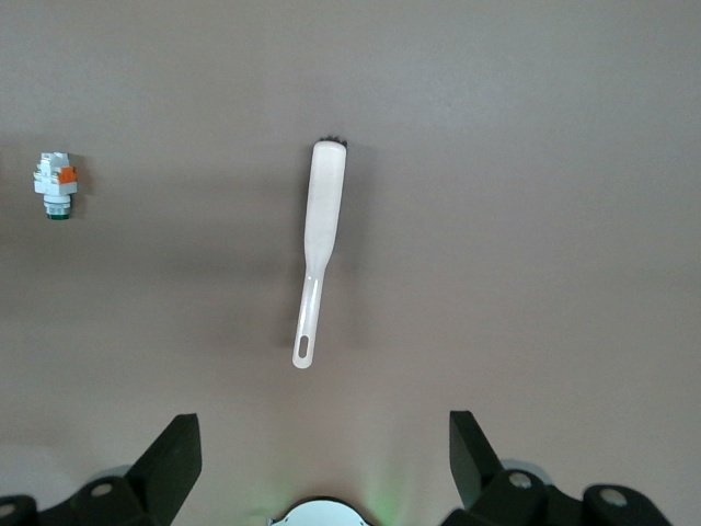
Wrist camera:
Query: Please compare the spot at pixel (69, 60) and the spot at pixel (352, 457) and say which is nearer to the camera.
[A] the spot at pixel (352, 457) [B] the spot at pixel (69, 60)
Result: B
Query: What is the true 3D distance from the spot at pixel (675, 98) to the spot at pixel (238, 470)?
[A] 114.5 cm [B] 80.2 cm
Result: B
Query: Need depth of the spot at pixel (521, 169) from the camera.
[A] 25.5 cm [B] 53.0 cm [C] 109.9 cm
Result: B
Query: Between the spot at pixel (662, 135) and the spot at pixel (238, 470), which is nearer the lens?
[A] the spot at pixel (238, 470) [B] the spot at pixel (662, 135)
Result: B
Query: Report the depth value at the spot at pixel (196, 117).
[A] 52.0 cm [B] 27.1 cm [C] 99.8 cm
Result: A
Query: Depth estimate for the spot at pixel (675, 98), please.
[A] 185.7 cm [B] 96.4 cm [C] 357.7 cm [D] 50.0 cm
Result: D
Query: Judging from the image, how far is the spot at pixel (352, 457) from the spot at pixel (662, 135)?
[A] 100.1 cm [B] 62.1 cm [C] 260.5 cm [D] 161.5 cm
Result: B
